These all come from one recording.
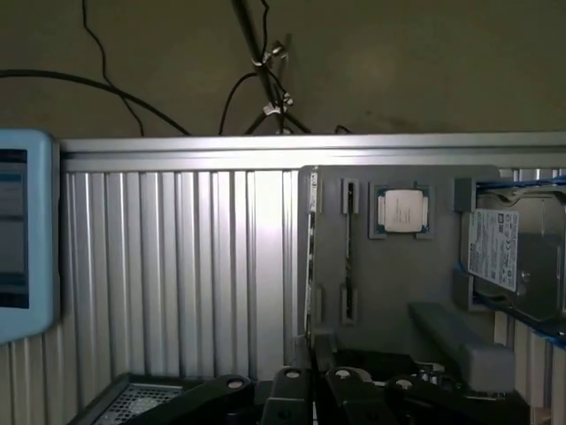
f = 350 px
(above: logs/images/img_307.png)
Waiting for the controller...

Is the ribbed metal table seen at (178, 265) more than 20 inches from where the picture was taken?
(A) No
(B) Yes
A
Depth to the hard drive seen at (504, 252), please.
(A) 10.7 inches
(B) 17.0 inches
A
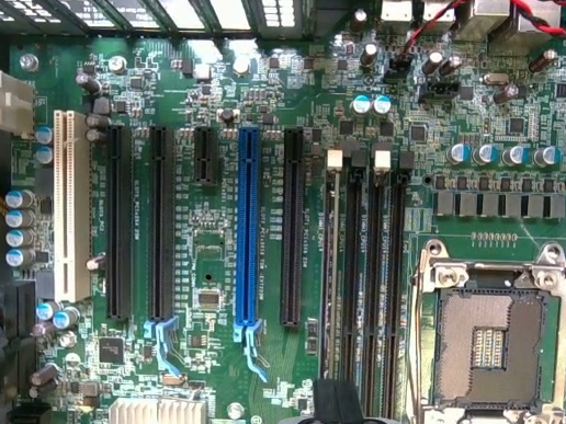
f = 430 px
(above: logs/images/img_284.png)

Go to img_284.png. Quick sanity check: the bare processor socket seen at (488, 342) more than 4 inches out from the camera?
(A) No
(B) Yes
B
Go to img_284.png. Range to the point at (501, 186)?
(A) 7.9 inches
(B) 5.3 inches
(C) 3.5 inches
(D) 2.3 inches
A
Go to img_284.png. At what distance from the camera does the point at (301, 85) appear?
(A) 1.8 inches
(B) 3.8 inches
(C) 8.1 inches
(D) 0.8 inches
C
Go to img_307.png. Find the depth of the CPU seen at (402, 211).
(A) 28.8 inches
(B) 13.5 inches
B
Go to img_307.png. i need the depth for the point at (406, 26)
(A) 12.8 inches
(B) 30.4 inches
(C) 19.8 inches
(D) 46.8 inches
D
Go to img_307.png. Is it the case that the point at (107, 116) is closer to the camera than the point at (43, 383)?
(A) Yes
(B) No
B
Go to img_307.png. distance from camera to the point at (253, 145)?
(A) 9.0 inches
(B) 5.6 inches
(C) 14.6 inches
C
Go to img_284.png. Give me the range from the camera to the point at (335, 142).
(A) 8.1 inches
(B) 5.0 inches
A
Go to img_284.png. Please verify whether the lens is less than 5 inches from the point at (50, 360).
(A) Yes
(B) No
B
